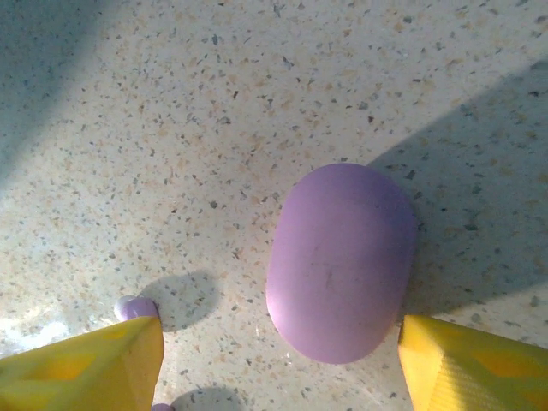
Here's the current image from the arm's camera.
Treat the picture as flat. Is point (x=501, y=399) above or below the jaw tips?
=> below
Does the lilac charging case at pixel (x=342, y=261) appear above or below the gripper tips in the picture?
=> above
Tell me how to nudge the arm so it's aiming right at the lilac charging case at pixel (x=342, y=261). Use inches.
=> 0.7 inches to the right, 0.7 inches up
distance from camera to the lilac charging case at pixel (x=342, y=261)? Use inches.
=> 3.7 inches
